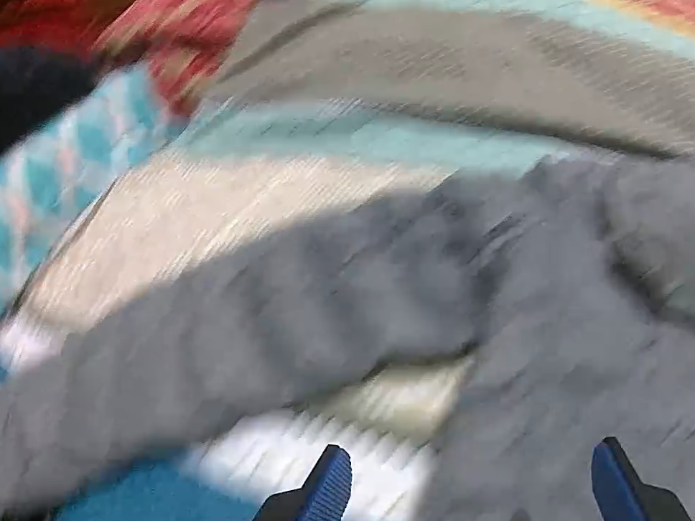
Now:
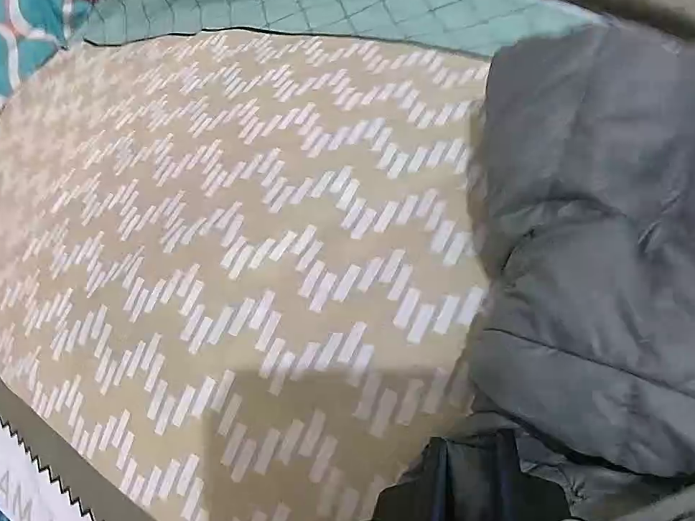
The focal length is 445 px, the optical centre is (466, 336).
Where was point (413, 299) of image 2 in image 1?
hidden
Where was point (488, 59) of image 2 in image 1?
[505, 178]
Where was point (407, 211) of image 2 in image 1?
hidden
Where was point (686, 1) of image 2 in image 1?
[621, 125]
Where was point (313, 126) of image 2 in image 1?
hidden
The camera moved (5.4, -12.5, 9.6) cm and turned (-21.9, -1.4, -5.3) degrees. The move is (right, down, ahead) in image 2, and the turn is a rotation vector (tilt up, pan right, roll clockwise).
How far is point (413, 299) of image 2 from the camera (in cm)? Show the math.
In image 1: hidden, so can't triangulate
Estimated depth ≈ 16.5 cm
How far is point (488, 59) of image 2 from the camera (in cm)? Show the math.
In image 1: (505, 178)
Lens distortion: too large to triangulate
Estimated depth ≈ 22.3 cm
